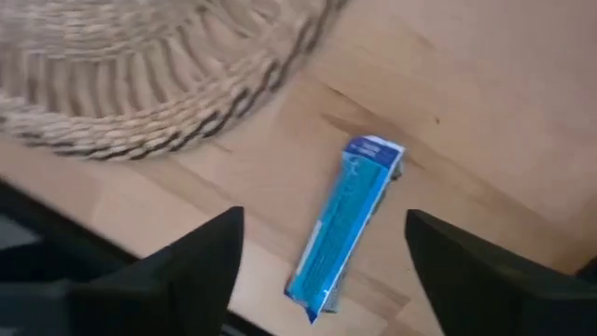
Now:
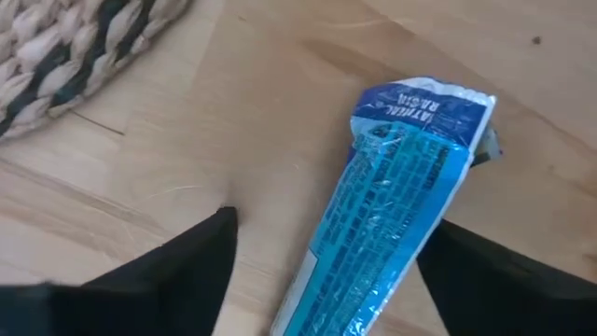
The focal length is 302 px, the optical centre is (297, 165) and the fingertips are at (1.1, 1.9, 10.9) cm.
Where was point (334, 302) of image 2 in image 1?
[328, 246]
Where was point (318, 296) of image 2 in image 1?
[321, 244]
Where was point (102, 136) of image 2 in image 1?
[221, 152]
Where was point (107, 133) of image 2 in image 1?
[224, 151]
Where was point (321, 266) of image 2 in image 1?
[323, 227]
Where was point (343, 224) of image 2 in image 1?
[335, 203]
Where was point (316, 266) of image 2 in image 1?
[321, 227]
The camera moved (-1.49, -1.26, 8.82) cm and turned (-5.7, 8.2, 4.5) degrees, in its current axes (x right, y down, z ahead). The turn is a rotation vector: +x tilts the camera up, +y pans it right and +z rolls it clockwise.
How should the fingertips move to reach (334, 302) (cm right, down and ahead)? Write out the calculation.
Same point in image 1: (328, 246)
Lens distortion: small
With the camera's turn undone = (328, 246) rotated by (5.7, -8.2, -4.5) degrees = (289, 213)
Shift in y = 213 - 302 = -89 px
Pixels from centre = 213 - 165 = 48 px
Depth = (focal length × move down - pixels from centre × move ahead) / shift = (302 × (-1.26) - 48 × 8.82) / (-89) = (-380.52 - 423.36) / (-89) = -803.88 / (-89) = 9.0 cm
Right of the camera = (x - centre x) × depth / focal length = (334 - 297) × 9.0 / 302 = 1.1 cm
Down from the camera = (y - centre y) × depth / focal length = (302 - 165) × 9.0 / 302 = 4.1 cm
Offset = (right, down, depth) - fingertips = (1.1, 4.1, 9.0) - (1.1, 1.9, 10.9) = (0.0, 2.2, -1.9) cm
Between the fingers? maybe
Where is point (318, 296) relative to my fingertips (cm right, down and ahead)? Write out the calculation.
Same point in image 1: (321, 244)
Lens distortion: small
With the camera's turn undone = (321, 244) rotated by (5.7, -8.2, -4.5) degrees = (282, 212)
Shift in y = 212 - 296 = -84 px
Pixels from centre = 212 - 165 = 47 px
Depth = (focal length × move down - pixels from centre × move ahead) / shift = (302 × (-1.26) - 47 × 8.82) / (-84) = (-380.52 - 414.54) / (-84) = -795.06 / (-84) = 9.5 cm
Right of the camera = (x - centre x) × depth / focal length = (318 - 297) × 9.5 / 302 = 0.7 cm
Down from the camera = (y - centre y) × depth / focal length = (296 - 165) × 9.5 / 302 = 4.1 cm
Offset = (right, down, depth) - fingertips = (0.7, 4.1, 9.5) - (1.1, 1.9, 10.9) = (-0.4, 2.2, -1.4) cm
Between the fingers? maybe
